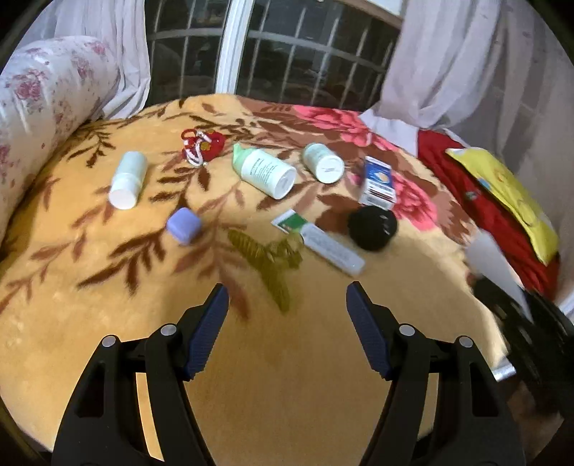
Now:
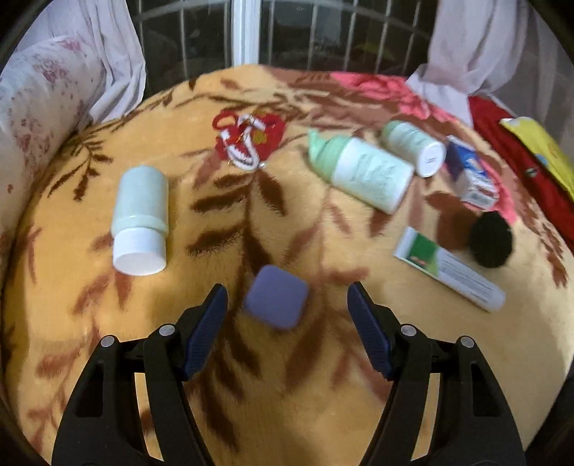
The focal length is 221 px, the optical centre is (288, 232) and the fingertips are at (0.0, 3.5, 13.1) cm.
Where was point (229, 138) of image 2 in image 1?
[187, 144]
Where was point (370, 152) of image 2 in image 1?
[264, 157]
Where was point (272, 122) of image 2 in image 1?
[217, 138]
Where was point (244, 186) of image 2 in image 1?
[190, 173]
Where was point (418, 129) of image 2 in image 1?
[325, 148]
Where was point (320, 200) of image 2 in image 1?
[231, 186]
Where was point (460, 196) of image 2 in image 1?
[358, 199]
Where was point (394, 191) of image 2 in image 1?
[271, 180]
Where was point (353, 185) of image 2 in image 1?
[251, 177]
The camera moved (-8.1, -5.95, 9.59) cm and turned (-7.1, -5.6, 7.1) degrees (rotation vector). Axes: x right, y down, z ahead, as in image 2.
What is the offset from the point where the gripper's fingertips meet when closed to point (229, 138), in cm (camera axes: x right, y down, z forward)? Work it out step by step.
Same point in image 1: (187, 144)
Lens distortion: too large to triangulate
Depth ≈ 16.9 cm
Right of the camera ≈ -5.0 cm
Down from the camera ≈ -7.9 cm
Offset = (right, down, depth) - fingertips = (-5.0, -7.9, 16.9) - (0.0, 3.5, 13.1) = (-5.0, -11.4, 3.8) cm
If I closed now, would that point be between the fingertips? no
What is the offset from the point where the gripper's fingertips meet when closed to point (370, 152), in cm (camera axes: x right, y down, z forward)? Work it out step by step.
Same point in image 1: (264, 157)
Lens distortion: too large to triangulate
Depth ≈ 15.4 cm
Right of the camera ≈ 6.3 cm
Down from the camera ≈ -6.2 cm
Offset = (right, down, depth) - fingertips = (6.3, -6.2, 15.4) - (0.0, 3.5, 13.1) = (6.3, -9.7, 2.3) cm
If I closed now, would that point be between the fingertips? no
